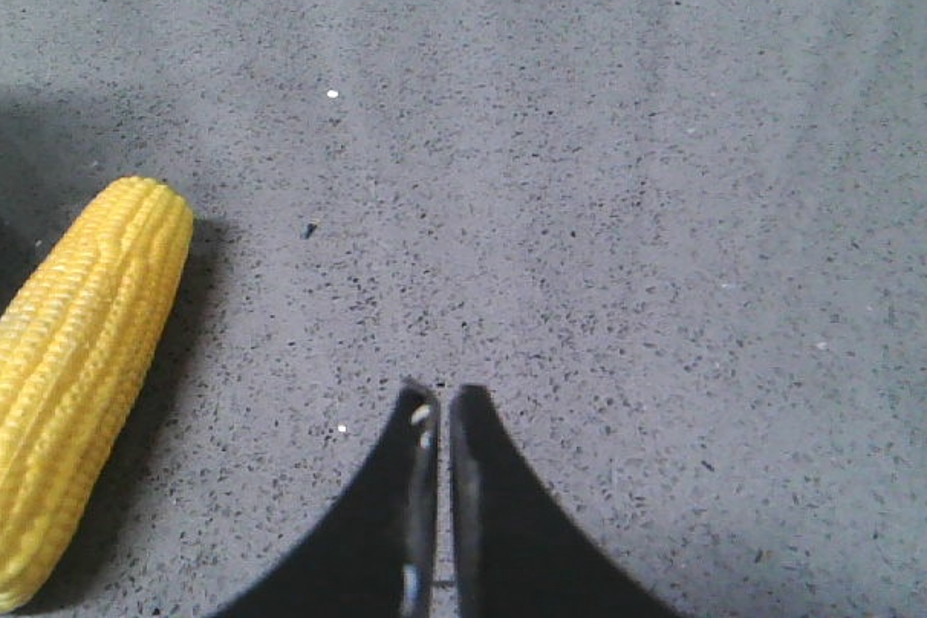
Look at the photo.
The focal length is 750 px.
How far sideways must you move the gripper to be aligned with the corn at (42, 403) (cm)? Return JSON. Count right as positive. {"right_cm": -11.8}
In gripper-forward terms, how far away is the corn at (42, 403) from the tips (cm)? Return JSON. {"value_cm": 9.5}
